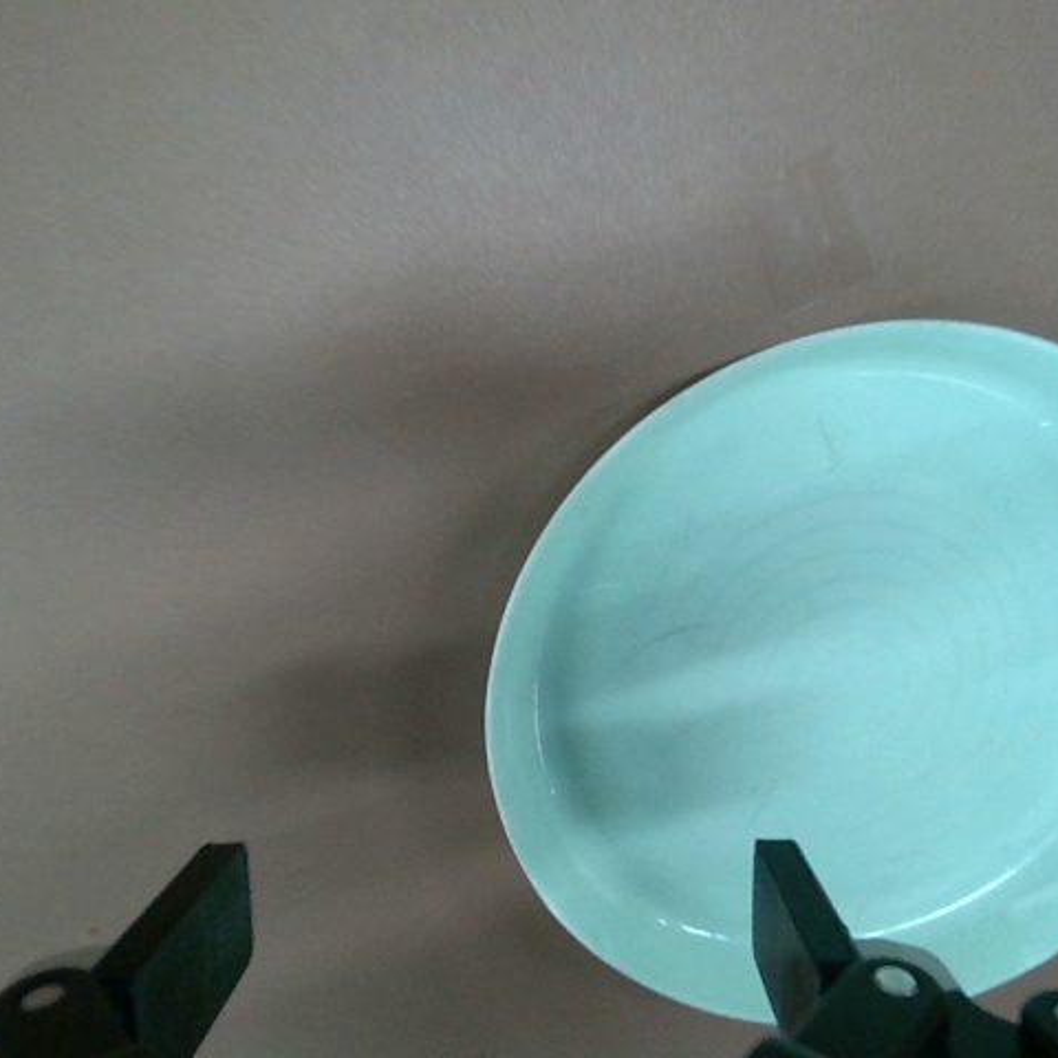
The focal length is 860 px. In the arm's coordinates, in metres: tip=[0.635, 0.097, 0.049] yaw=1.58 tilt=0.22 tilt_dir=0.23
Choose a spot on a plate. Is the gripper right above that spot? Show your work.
Plate: pixel (893, 600)
Going straight down, the gripper lands at: (503, 749)
Gap right in the picture ~ 0.098 m
Gap up in the picture ~ 0.029 m
Picture right, in the arm's axes = (cos(yaw), sin(yaw)) = (cos(1.58), sin(1.58)) = (-0.009, 1.000)
Picture up, in the arm's axes = (-sin(yaw), cos(yaw)) = (-1.000, -0.009)
Move = gap right * picture right + gap up * picture up = 0.098 * (-0.009, 1.000) + 0.029 * (-1.000, -0.009) = (-0.030, 0.098) m
Goal = tip + move = (0.635, 0.097) + (-0.030, 0.098) = (0.605, 0.195) m
Distance to move = sqrt((-0.030)**2 + 0.098**2) = 0.102 m
Lined up (within 0.02 m)? 0.102 >= 0.02, so no
